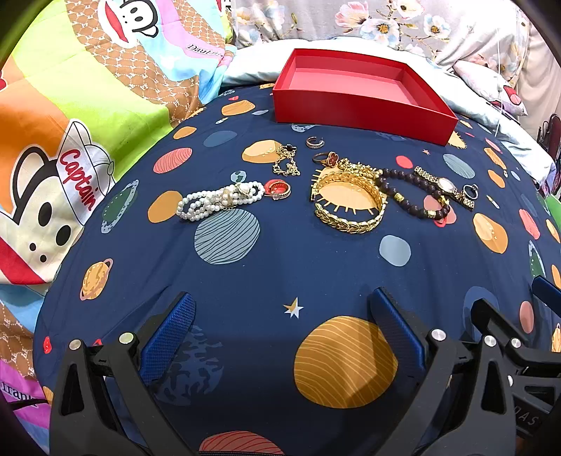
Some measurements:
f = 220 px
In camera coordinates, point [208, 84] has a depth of 0.369 m.
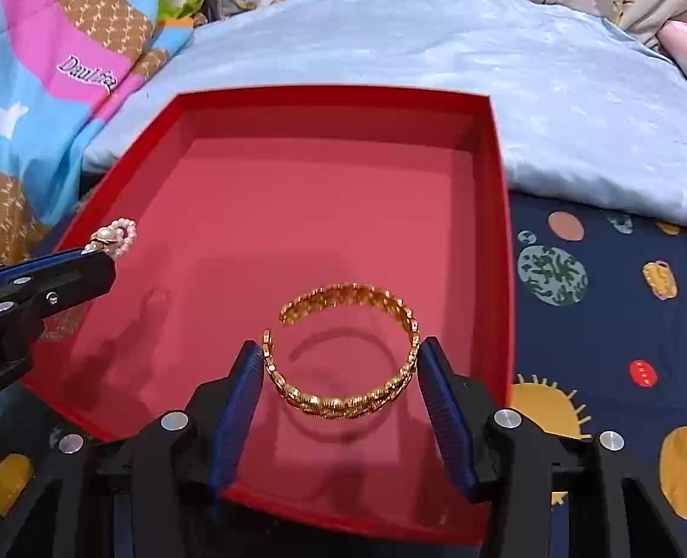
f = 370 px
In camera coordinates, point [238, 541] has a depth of 0.124 m.
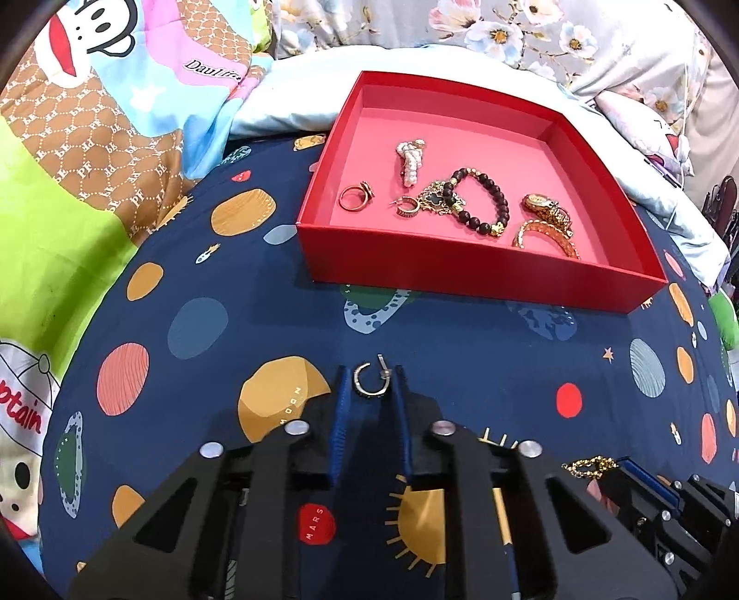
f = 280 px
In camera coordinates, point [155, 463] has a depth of 0.092 m.
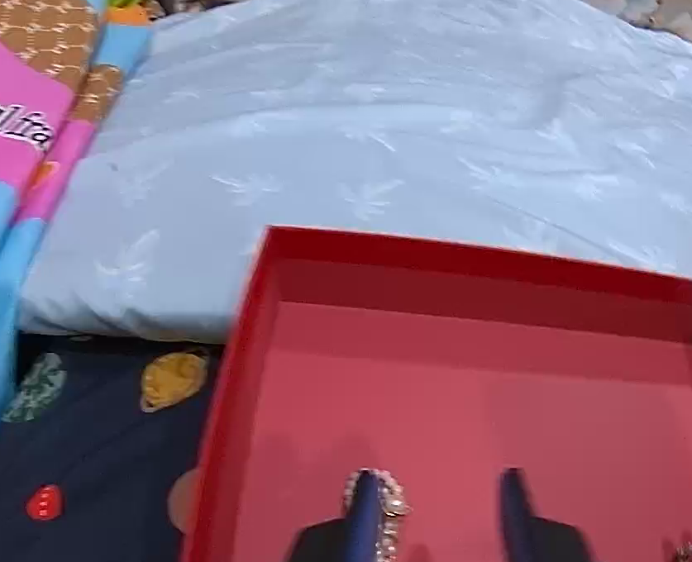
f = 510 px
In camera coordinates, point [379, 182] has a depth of 0.338 m.
